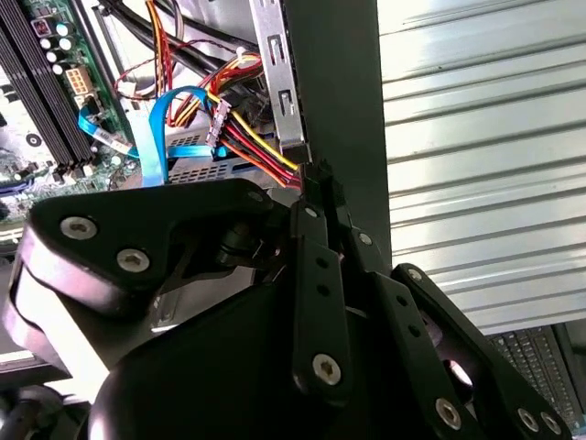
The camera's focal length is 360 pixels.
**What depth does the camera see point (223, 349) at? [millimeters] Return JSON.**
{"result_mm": 69}

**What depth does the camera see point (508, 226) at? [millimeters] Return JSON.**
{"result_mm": 413}

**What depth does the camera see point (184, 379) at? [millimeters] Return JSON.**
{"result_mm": 61}

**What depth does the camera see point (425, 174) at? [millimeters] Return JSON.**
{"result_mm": 373}

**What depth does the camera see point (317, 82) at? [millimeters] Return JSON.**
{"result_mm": 152}

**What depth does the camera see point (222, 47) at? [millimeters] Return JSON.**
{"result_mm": 289}

